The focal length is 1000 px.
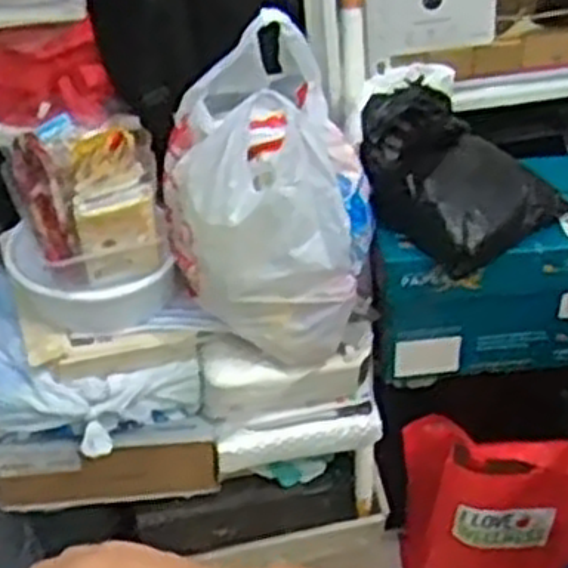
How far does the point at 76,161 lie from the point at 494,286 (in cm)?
56.0

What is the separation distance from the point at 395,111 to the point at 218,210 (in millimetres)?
296

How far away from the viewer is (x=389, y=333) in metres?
1.403

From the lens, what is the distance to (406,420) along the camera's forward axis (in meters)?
1.511

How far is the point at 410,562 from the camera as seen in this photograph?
5.440 feet

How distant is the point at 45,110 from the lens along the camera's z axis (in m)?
1.329

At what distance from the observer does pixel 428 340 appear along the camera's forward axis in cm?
140.6

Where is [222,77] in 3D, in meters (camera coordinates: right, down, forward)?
(-0.071, -0.248, 1.252)

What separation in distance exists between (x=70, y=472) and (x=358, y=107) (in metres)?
0.599

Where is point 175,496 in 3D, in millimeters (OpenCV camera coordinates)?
(-147, 291, 1378)

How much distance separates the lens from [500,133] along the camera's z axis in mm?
1491

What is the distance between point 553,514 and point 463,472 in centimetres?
17.2

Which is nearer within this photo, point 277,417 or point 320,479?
point 277,417

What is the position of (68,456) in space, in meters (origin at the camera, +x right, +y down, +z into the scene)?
(-0.268, 0.219, 1.292)

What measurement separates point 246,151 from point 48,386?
377 mm

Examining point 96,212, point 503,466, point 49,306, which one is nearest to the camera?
point 96,212

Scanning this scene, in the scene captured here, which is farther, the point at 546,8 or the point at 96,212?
the point at 546,8

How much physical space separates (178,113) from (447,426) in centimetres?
59.6

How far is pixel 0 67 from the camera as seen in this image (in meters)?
1.312

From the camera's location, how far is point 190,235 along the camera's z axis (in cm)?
121.5

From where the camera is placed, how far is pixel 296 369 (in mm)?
1324

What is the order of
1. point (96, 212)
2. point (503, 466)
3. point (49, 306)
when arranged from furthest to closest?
point (503, 466)
point (49, 306)
point (96, 212)

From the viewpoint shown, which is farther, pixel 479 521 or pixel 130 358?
pixel 479 521
